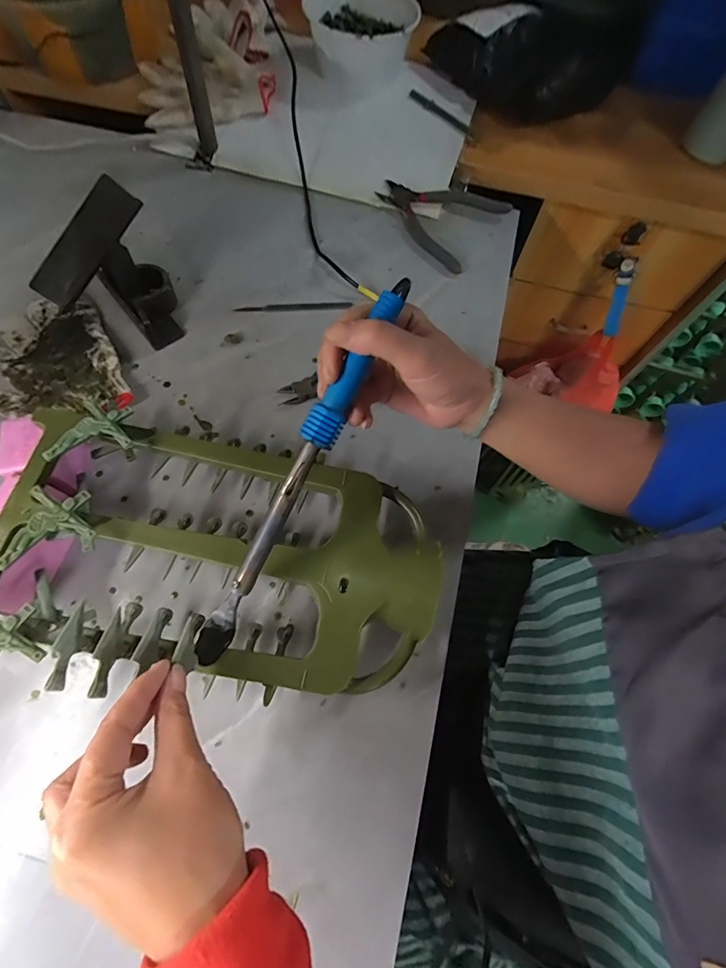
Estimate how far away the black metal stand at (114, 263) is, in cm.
44.7
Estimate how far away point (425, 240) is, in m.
0.575
